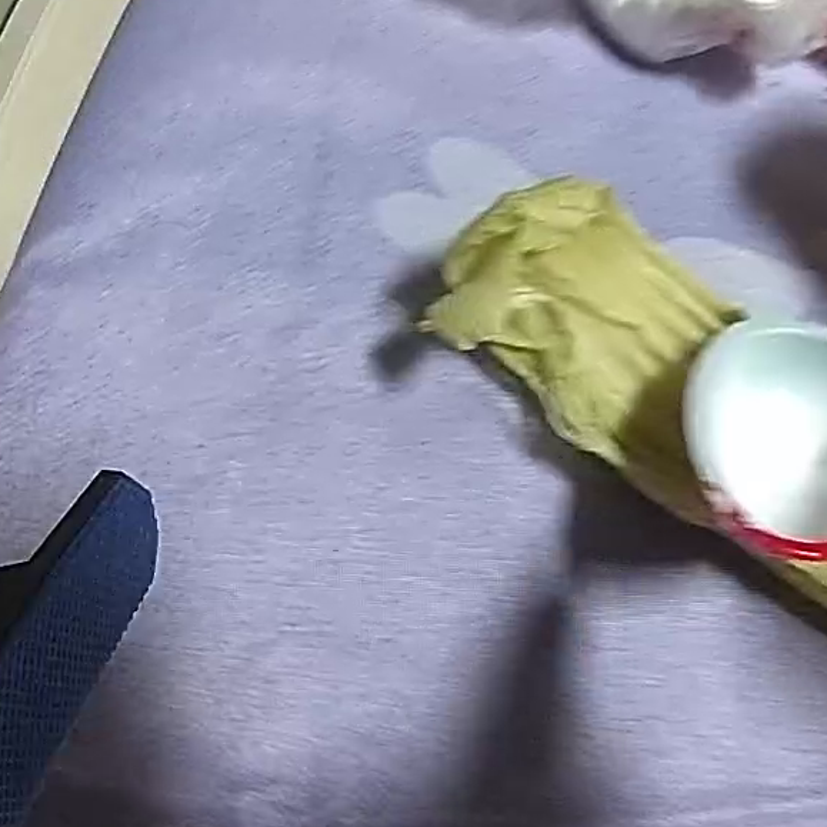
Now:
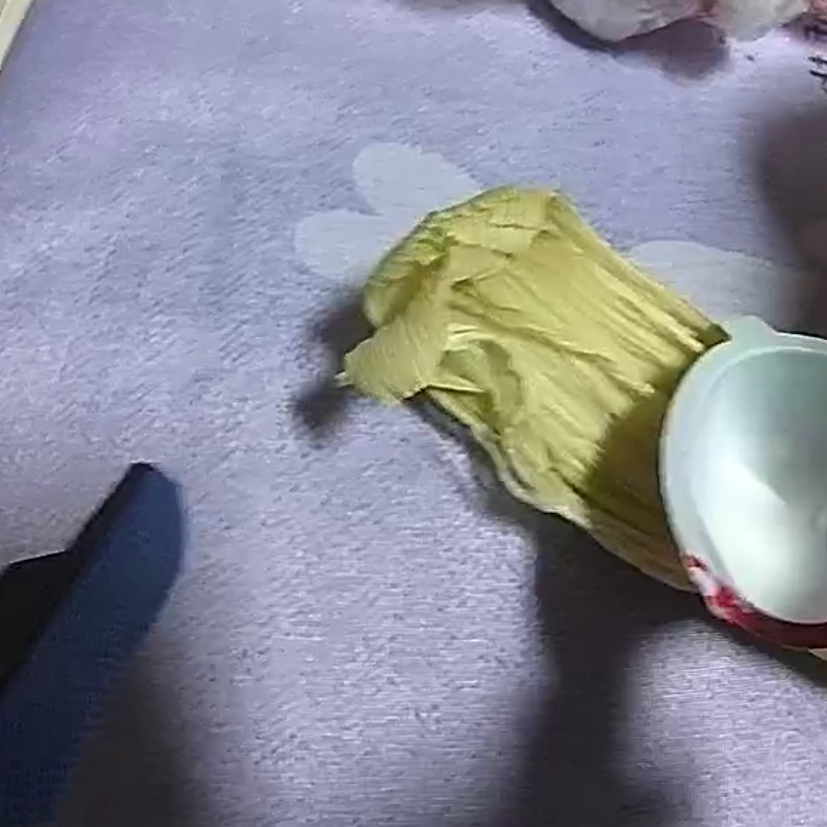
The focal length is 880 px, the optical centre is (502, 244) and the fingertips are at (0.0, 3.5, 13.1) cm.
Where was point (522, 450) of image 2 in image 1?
[569, 400]
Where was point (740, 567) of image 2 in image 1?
[750, 511]
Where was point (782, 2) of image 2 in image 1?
[805, 36]
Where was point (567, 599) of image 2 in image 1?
[599, 530]
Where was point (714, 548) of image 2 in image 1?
[728, 493]
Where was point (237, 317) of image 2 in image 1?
[325, 276]
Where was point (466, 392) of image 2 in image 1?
[523, 348]
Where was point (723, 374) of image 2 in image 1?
[739, 349]
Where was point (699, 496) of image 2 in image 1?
[716, 449]
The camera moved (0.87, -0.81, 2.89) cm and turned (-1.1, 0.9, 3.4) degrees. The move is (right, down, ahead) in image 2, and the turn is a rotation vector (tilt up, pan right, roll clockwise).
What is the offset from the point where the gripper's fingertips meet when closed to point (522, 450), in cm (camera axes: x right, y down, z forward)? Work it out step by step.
Same point in image 1: (569, 400)
Lens distortion: small
With the camera's turn undone = (569, 400) rotated by (1.1, -0.9, -3.4) degrees = (564, 379)
Disparity in y = 379 − 450 = -71 px
Pixels from centre = 379 − 244 = 135 px
Depth = (focal length × move down − pixels from centre × move ahead) / disparity = (880 × (-0.81) − 135 × 2.89) / (-71) = (-712.8 − 390.15) / (-71) = -1102.95 / (-71) = 15.5 cm
Right of the camera = (x − centre x) × depth / focal length = (522 − 502) × 15.5 / 880 = 0.4 cm
Down from the camera = (y − centre y) × depth / focal length = (450 − 244) × 15.5 / 880 = 3.6 cm
Offset = (right, down, depth) − fingertips = (0.4, 3.6, 15.5) − (0.0, 3.5, 13.1) = (0.4, 0.1, 2.4) cm
If I closed now, would that point be between the fingertips? no
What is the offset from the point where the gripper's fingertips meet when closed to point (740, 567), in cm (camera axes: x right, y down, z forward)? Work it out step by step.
Same point in image 1: (750, 511)
Lens distortion: too large to triangulate
Depth ≈ 11.8 cm
Right of the camera ≈ 3.4 cm
Down from the camera ≈ 4.7 cm
Offset = (right, down, depth) − fingertips = (3.4, 4.7, 11.8) − (0.0, 3.5, 13.1) = (3.4, 1.2, -1.3) cm
If I closed now, would that point be between the fingertips? maybe
